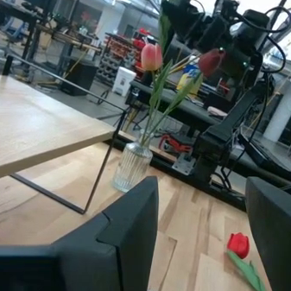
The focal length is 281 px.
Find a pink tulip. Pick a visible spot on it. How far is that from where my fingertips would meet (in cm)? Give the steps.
Where the fingertips would meet: pixel (203, 188), depth: about 11.0 cm
Pink tulip: pixel (150, 56), depth: about 56.7 cm
Forward = object depth - fingertip depth = 56.7 - 11.0 = 45.7 cm
Right of the fingertips: about -6.5 cm
Down from the fingertips: about -18.8 cm
Total distance = sqrt(forward^2 + right^2 + down^2) = sqrt(45.7^2 + (-6.5)^2 + (-18.8)^2) = 49.8 cm
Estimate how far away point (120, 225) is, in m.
0.067
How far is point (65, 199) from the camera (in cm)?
44.8
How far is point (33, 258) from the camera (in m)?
0.034
